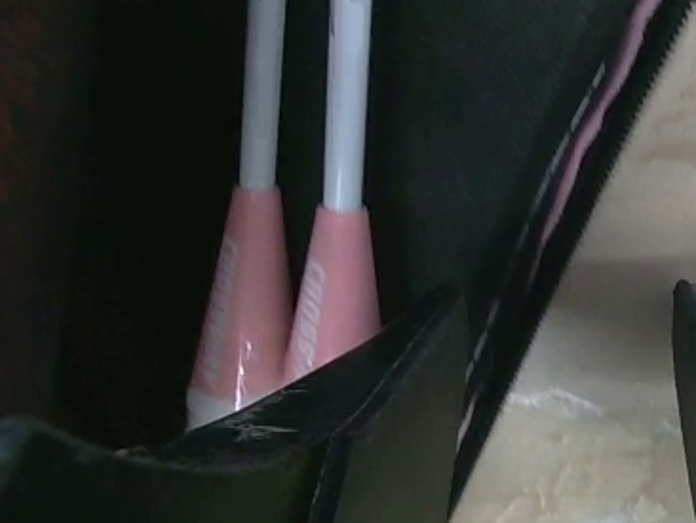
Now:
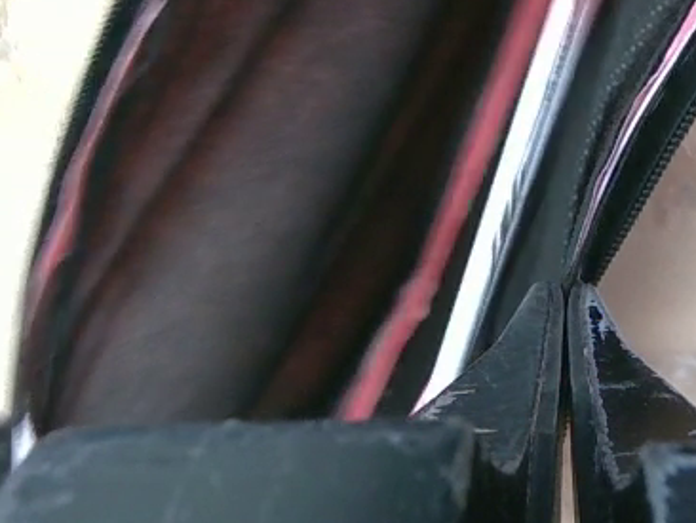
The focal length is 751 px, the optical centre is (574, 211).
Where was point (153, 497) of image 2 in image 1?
on the gripper
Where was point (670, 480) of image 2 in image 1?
on the gripper
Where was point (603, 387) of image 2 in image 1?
on the gripper
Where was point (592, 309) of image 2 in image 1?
on the gripper
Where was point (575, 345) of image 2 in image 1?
on the gripper
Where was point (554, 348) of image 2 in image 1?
on the gripper
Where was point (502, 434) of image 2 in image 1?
on the gripper
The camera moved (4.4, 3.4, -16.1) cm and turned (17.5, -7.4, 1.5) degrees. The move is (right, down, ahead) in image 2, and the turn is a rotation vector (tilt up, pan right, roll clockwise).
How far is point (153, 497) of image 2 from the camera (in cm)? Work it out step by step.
Same point in image 1: it moves with the camera, so can't triangulate
Depth by eye: about 3.2 cm
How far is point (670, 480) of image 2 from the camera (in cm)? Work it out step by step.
Same point in image 1: it moves with the camera, so can't triangulate
Depth by eye: about 3.2 cm
